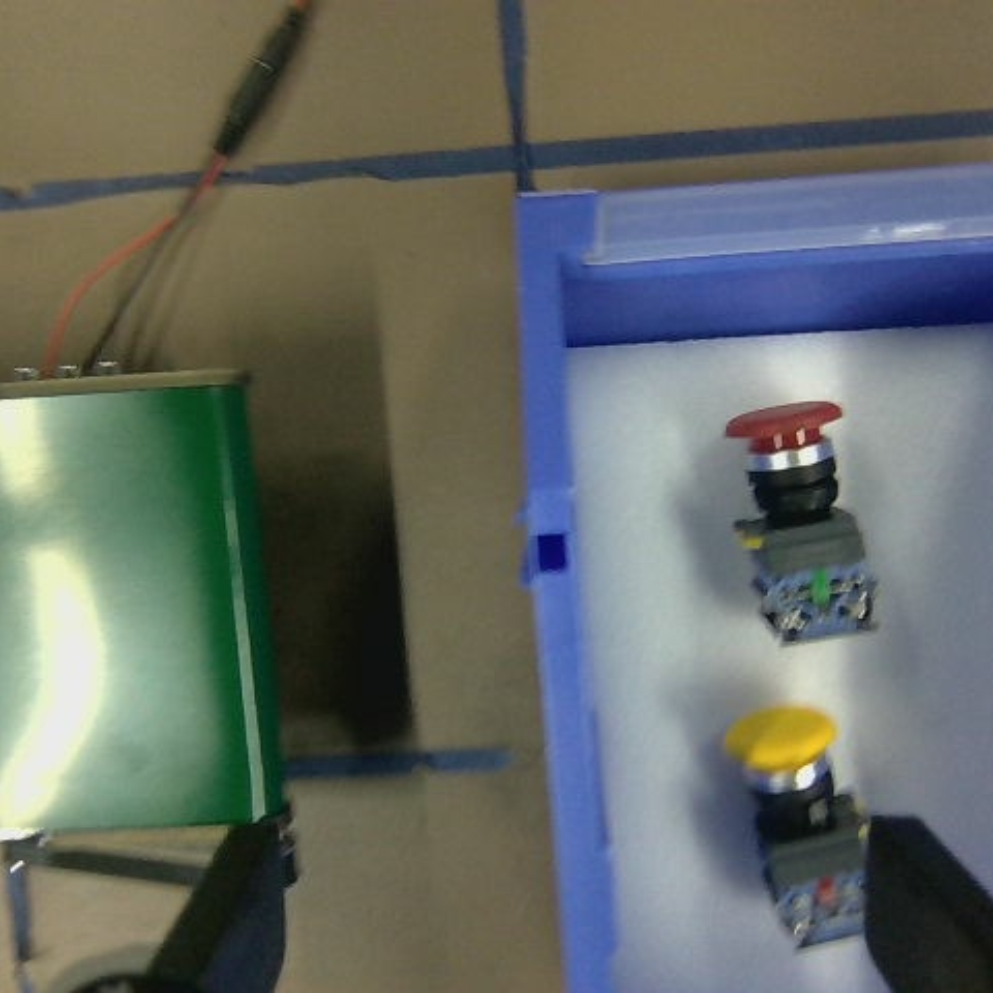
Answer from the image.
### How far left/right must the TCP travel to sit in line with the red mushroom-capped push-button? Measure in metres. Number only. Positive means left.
-0.083

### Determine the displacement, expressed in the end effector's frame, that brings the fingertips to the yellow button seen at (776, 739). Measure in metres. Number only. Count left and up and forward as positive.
[-0.083, -0.044, 0.166]

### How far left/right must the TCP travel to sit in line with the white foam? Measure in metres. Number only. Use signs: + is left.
-0.152

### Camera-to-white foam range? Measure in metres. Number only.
0.352

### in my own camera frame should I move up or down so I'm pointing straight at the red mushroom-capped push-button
up

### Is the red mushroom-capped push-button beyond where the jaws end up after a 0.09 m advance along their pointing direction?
yes

